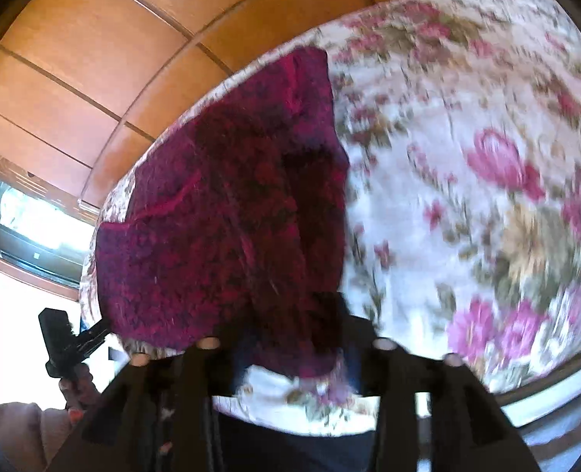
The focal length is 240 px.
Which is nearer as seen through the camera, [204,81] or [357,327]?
[357,327]

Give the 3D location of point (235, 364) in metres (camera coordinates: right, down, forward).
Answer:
(-0.020, 0.045, 0.073)

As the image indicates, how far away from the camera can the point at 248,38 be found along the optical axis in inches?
16.02

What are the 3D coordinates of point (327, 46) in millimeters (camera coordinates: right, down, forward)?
(57, -300, 285)

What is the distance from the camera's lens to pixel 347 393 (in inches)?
5.38

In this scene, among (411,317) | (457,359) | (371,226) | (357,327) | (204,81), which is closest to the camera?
(457,359)

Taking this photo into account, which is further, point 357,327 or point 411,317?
point 411,317

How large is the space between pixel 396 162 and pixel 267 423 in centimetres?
24.2

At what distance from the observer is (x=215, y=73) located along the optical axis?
0.49 meters

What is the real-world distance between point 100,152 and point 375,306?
104.4 cm

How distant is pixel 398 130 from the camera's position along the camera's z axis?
175 mm

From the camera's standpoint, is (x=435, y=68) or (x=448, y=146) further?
(x=435, y=68)

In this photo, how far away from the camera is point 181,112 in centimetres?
60.0

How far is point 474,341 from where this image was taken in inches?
3.96

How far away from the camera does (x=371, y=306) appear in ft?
0.48

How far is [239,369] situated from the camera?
7.8cm

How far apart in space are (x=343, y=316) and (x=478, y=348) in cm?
9.6

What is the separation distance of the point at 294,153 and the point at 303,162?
0.47 inches

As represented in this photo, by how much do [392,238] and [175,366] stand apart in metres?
0.14

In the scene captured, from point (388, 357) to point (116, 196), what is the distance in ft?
2.95

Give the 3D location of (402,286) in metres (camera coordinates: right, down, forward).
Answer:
(0.071, 0.032, 0.137)

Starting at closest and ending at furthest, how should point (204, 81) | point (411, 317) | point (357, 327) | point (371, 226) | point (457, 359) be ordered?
point (457, 359), point (357, 327), point (411, 317), point (371, 226), point (204, 81)

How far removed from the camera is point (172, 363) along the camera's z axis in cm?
7.4
